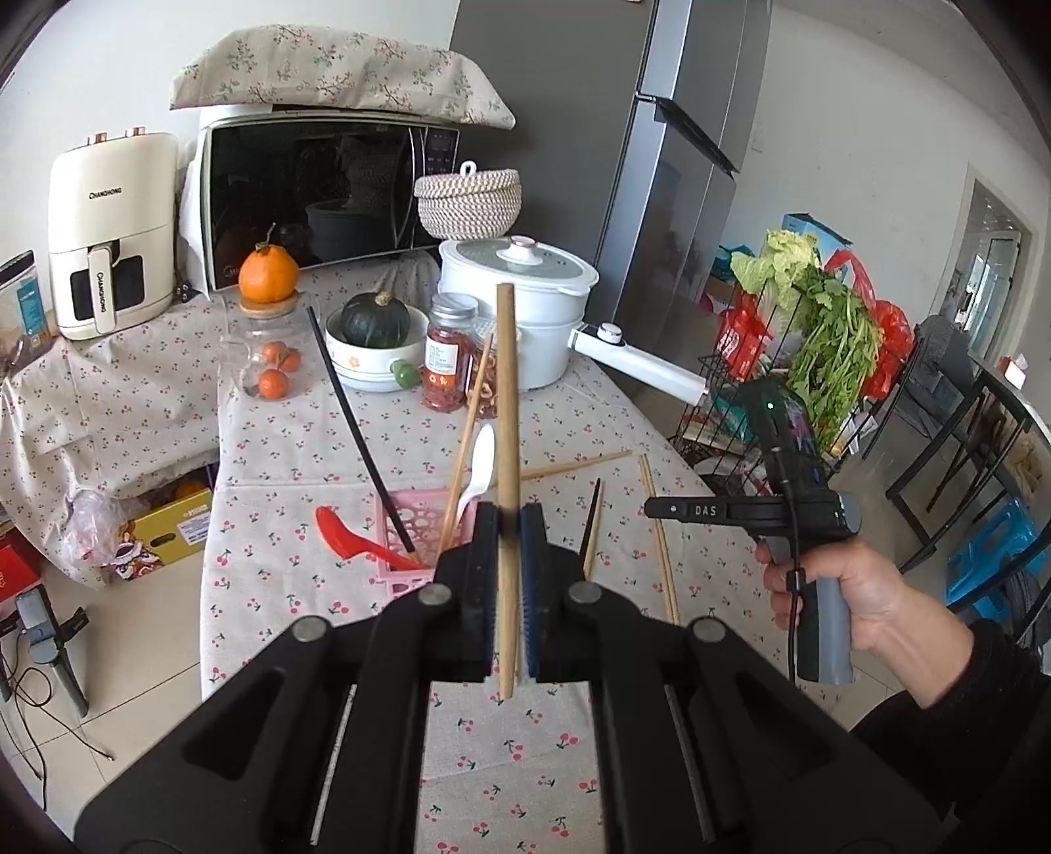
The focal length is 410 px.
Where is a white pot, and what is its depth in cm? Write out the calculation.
Location: (552, 283)
Edge pixels: (442, 262), (588, 296)
Size in pixels = sqrt((588 - 442)^2 + (296 - 262)^2) = 150 px
Actual size: about 19.4 cm
Distance from the camera = focal length * actual size / size in pixels = 410 * 19.4 / 150 = 53.0 cm
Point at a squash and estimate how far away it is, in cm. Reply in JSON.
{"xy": [378, 321], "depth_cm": 50.2}
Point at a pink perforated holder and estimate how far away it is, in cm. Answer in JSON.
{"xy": [421, 508], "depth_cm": 29.9}
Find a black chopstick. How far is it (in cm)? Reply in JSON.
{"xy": [341, 395], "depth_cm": 24.6}
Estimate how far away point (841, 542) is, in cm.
16.7
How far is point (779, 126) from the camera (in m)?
1.77
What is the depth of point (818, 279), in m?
0.38
